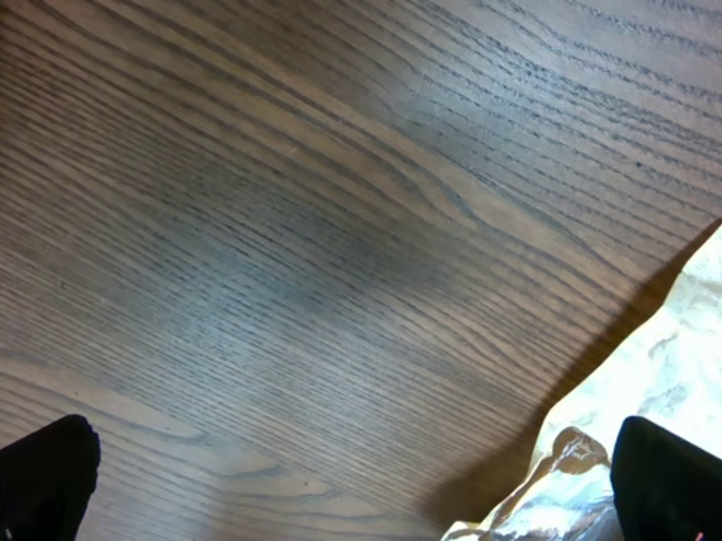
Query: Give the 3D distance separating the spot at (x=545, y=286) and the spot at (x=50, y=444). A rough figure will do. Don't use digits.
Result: Seven inches.
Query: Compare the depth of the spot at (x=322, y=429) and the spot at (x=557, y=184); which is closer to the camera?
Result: The spot at (x=557, y=184).
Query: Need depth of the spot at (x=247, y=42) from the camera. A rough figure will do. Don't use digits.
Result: Six inches.
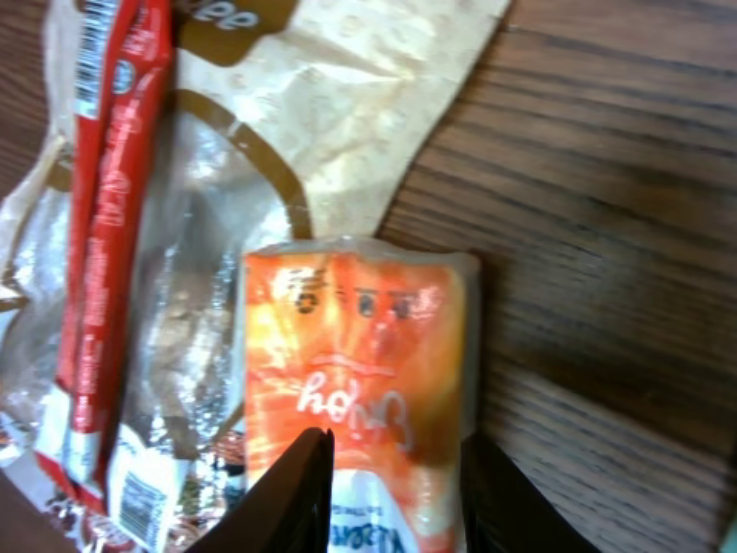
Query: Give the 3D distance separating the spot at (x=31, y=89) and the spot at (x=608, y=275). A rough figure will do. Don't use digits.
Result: Nine inches.
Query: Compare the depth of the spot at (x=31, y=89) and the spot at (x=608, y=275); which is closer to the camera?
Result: The spot at (x=608, y=275).
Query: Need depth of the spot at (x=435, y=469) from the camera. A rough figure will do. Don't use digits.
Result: Four inches.
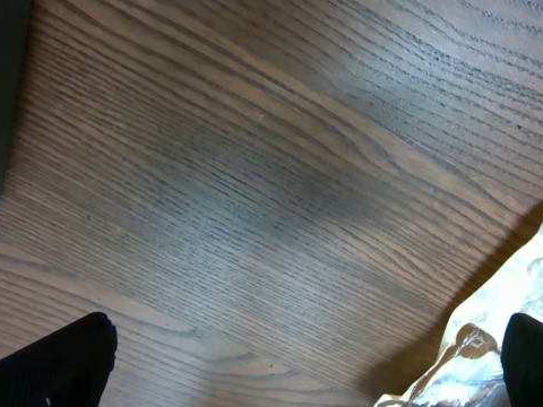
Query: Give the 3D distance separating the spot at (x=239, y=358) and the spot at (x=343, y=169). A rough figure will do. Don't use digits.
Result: Six inches.
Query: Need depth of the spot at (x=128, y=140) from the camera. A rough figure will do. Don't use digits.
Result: Eight inches.
